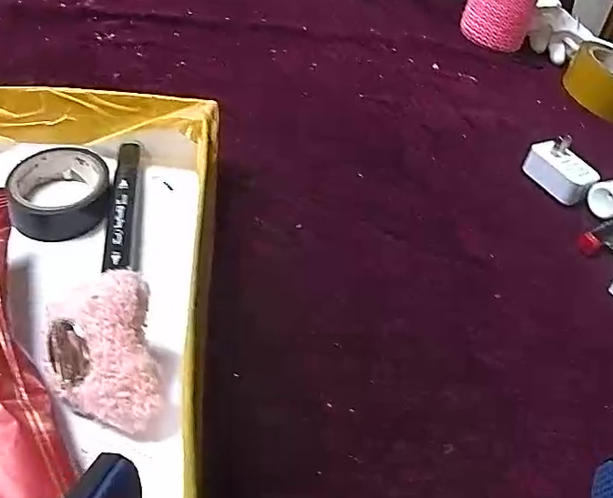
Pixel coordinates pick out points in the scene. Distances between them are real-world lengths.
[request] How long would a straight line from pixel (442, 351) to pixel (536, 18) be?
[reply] about 54.0 cm
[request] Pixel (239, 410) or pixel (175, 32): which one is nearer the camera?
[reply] pixel (239, 410)
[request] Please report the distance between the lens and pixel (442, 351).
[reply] about 25.6 cm
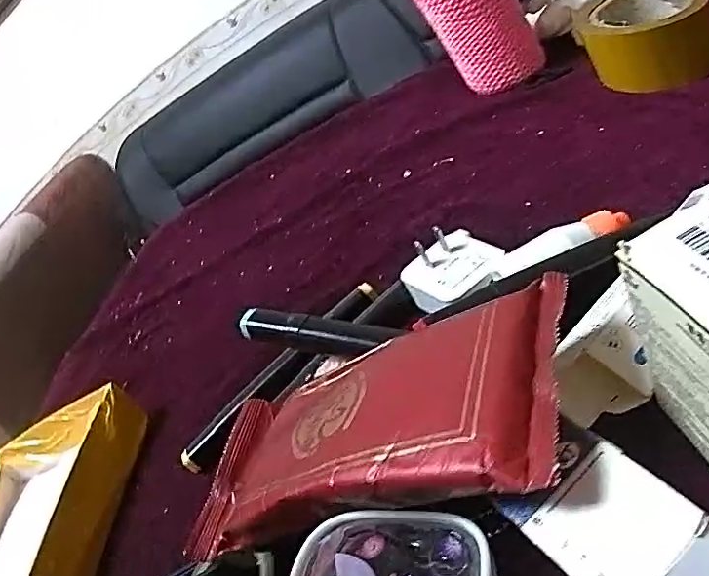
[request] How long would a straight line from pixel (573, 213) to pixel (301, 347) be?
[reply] about 16.0 cm
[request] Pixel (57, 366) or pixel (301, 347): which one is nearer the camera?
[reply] pixel (301, 347)
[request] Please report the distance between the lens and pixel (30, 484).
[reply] about 47.9 cm
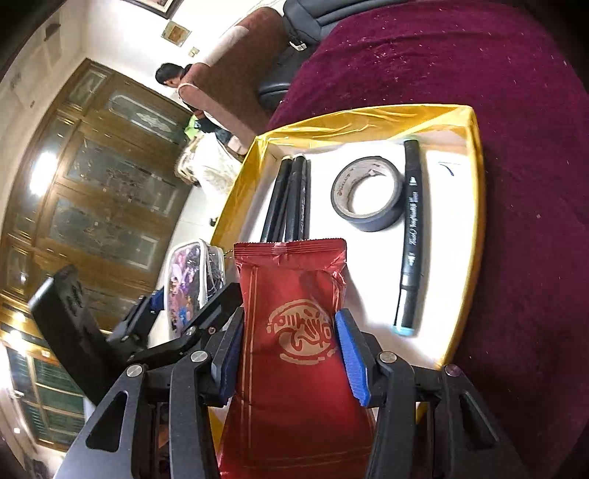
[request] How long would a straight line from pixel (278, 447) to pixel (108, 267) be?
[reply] about 305.9 cm
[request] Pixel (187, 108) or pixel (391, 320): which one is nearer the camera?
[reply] pixel (391, 320)
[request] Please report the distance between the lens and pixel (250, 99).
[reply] about 105.8 cm
